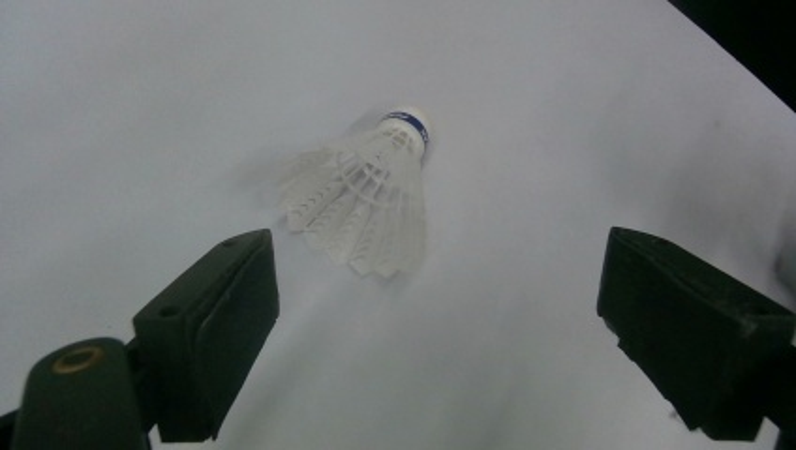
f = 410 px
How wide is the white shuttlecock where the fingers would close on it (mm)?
70
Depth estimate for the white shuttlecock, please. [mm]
199
